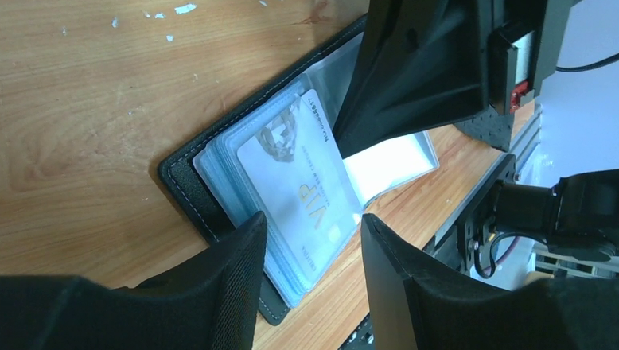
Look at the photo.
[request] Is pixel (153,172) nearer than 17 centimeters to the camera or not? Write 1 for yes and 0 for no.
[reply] 1
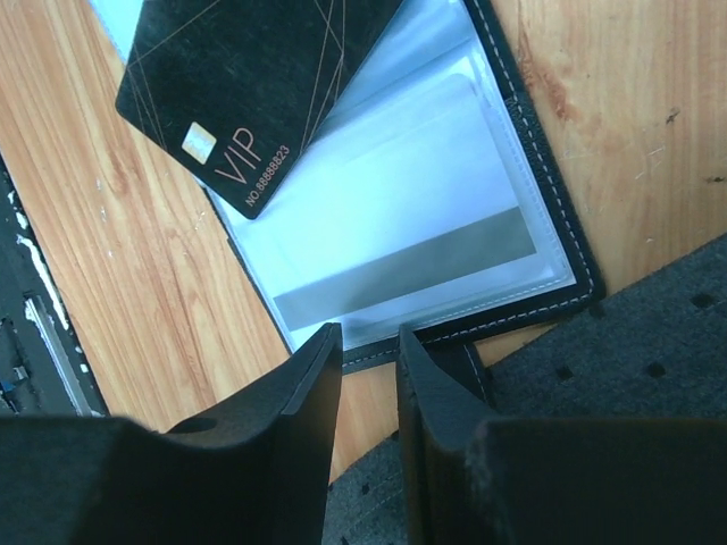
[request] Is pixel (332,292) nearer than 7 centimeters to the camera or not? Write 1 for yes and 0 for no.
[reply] 0
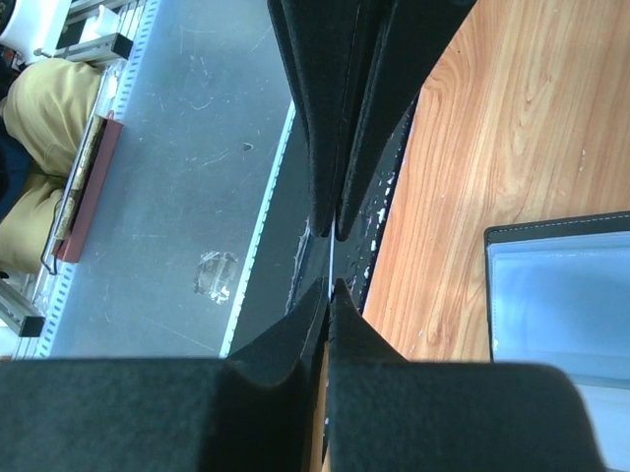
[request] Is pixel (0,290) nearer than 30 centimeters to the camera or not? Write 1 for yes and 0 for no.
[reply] 0
